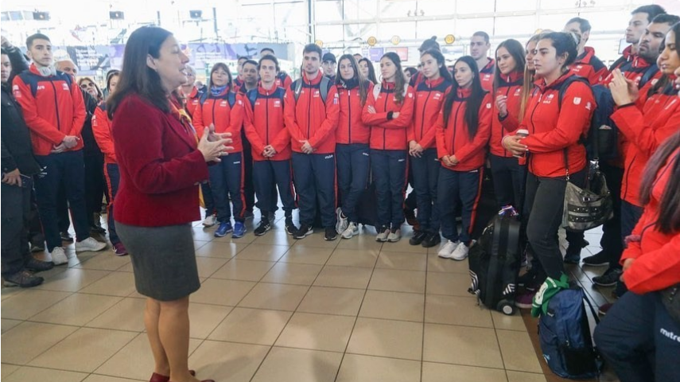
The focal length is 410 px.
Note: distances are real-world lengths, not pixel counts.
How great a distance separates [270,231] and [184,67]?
276 cm

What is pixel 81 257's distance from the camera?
141 inches

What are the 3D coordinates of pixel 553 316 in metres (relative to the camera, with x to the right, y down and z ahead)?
(1.02, 0.60, 1.96)

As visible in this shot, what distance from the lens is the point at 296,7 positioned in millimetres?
9414

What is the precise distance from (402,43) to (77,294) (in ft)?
26.0

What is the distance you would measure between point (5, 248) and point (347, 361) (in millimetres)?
2660

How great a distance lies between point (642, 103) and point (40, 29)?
987 cm

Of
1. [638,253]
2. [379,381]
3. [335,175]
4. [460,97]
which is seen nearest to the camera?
[638,253]

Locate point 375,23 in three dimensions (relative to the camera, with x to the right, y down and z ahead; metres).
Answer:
(0.78, -3.63, 8.89)

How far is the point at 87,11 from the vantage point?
8766 mm

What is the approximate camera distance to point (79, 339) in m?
2.34

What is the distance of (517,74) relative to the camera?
3.02 metres

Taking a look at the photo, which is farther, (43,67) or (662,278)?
(43,67)

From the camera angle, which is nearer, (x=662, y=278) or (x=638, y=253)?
(x=662, y=278)

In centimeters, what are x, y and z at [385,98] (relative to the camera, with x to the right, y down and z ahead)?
(41, -84, 371)

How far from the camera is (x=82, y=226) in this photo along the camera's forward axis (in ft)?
12.0

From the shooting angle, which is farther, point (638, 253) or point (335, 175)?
point (335, 175)

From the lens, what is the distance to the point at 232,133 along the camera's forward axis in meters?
3.91

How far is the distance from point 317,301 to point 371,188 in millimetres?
1596

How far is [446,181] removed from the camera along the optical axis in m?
3.42

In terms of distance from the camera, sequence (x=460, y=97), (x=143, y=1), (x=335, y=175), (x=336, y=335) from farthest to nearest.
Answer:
(x=143, y=1) → (x=335, y=175) → (x=460, y=97) → (x=336, y=335)

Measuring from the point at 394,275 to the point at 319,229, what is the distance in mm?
1335

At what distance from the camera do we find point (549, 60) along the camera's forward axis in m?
2.24
